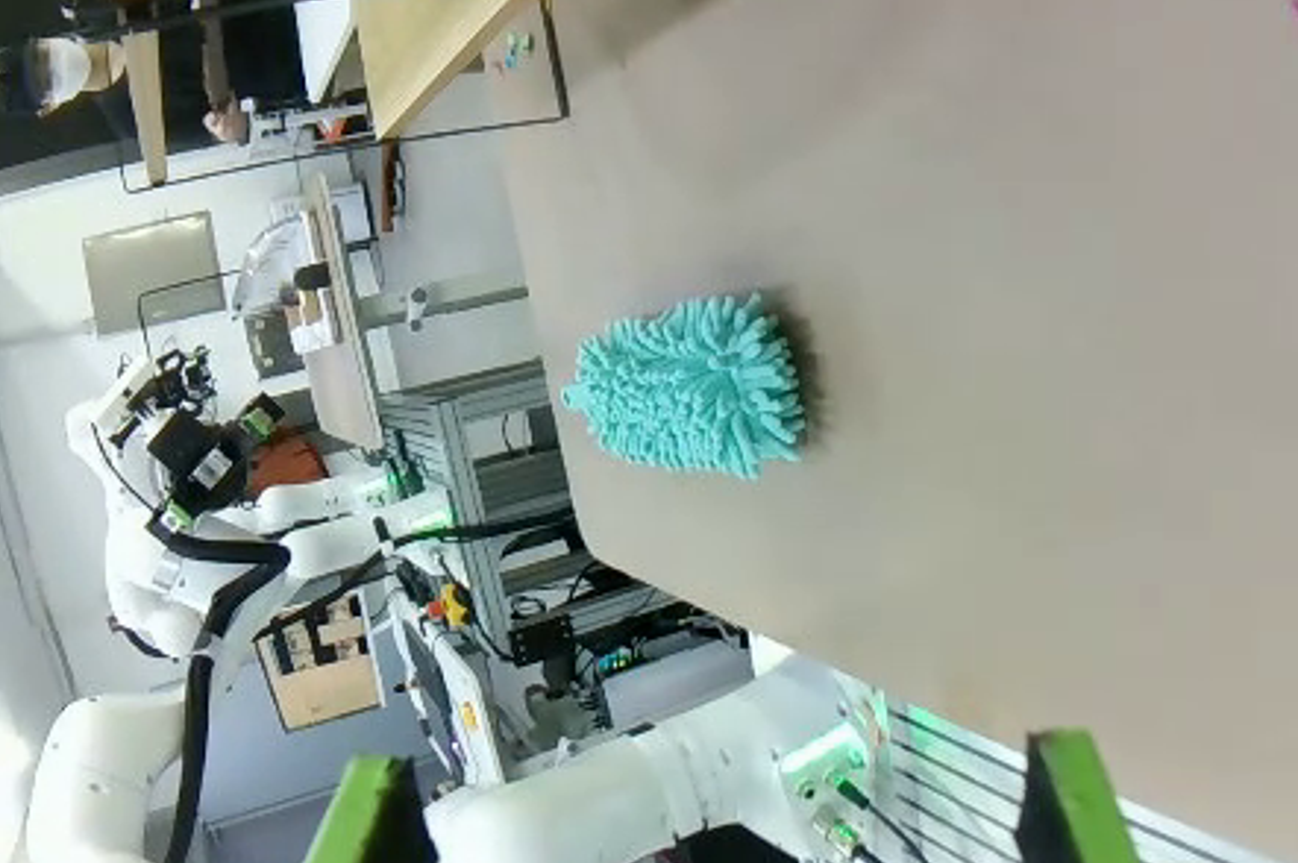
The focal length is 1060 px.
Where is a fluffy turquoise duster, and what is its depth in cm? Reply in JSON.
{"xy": [688, 386], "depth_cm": 67.9}
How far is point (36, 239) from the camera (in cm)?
545.2
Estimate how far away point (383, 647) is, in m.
3.153
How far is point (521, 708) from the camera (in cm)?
257.5
